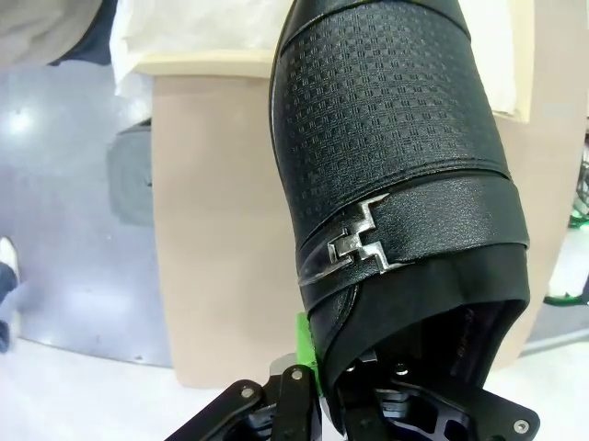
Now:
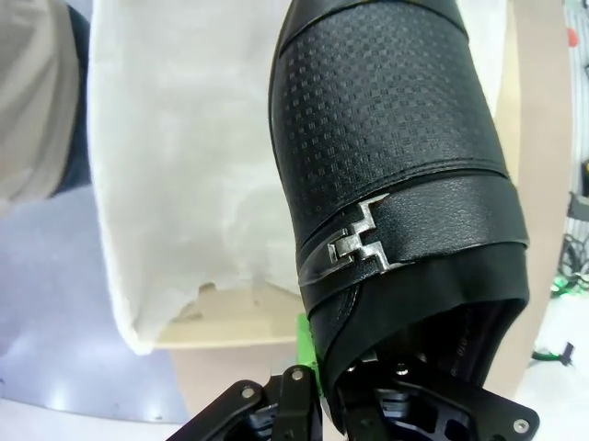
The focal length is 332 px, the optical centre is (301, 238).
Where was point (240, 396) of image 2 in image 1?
on the gripper
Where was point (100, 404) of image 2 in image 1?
[81, 340]
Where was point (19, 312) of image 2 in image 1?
[13, 233]
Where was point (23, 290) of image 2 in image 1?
[20, 209]
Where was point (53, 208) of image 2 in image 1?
[65, 123]
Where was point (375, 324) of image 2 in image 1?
on the gripper
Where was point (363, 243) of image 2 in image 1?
moved
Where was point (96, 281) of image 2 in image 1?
[95, 202]
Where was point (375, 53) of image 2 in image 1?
moved
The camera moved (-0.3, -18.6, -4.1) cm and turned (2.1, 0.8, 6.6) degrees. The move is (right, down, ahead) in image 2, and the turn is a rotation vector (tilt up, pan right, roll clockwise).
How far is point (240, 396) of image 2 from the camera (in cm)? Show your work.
In image 1: it moves with the camera, so can't triangulate
Depth ≈ 9.7 cm
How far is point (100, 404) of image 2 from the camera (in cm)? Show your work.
In image 1: (81, 340)
Lens distortion: too large to triangulate
Depth ≈ 139.9 cm
